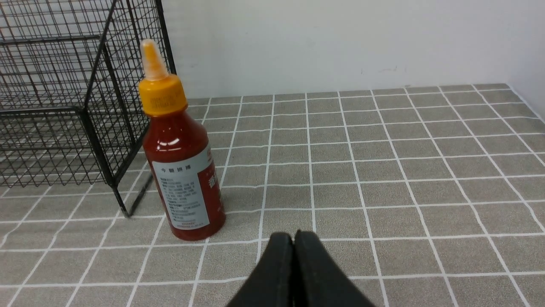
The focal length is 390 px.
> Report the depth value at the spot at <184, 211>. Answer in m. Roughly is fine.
I'd estimate 0.33m.
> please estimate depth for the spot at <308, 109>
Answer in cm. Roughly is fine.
That's 55cm.
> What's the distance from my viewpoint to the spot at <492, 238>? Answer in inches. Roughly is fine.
It's 13in away.
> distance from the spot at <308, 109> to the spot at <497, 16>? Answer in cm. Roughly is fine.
That's roughly 28cm.
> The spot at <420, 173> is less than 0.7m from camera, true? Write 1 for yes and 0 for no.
1
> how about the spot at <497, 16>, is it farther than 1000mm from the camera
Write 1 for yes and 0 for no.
0
